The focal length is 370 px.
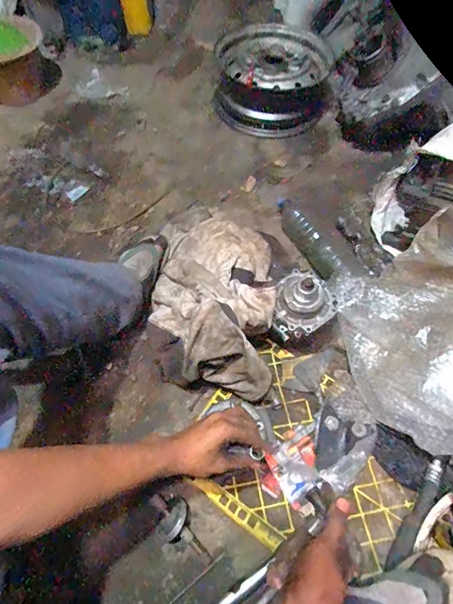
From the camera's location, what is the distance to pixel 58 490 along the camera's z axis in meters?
0.360

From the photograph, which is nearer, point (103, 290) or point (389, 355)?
point (103, 290)

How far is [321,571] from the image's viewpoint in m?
0.343

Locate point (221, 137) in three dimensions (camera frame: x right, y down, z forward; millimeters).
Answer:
(-15, -480, 1070)

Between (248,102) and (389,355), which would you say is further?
(248,102)

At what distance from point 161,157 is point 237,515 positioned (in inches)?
36.31

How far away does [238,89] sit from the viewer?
1.033m

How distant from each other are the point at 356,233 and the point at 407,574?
2.185 feet

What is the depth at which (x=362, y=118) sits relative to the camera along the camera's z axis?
940 millimetres

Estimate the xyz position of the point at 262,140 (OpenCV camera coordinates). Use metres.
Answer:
(0.104, -0.468, 1.058)

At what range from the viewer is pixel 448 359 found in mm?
607

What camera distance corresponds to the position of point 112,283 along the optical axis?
0.668 m

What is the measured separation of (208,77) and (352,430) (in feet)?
3.415

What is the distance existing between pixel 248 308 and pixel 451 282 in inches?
16.88

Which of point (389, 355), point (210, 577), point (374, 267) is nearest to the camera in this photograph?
point (210, 577)

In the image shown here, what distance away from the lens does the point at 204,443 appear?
479 mm

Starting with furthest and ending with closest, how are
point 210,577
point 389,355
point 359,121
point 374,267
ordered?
point 359,121 → point 374,267 → point 389,355 → point 210,577

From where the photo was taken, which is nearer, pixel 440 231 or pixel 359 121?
pixel 440 231

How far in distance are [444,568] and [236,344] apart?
1.446 ft

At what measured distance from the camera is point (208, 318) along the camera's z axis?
0.628 meters

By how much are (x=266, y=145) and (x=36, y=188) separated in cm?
63.8

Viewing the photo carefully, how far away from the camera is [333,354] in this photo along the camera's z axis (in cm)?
74.9

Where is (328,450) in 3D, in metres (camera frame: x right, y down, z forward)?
(0.188, 0.274, 0.672)
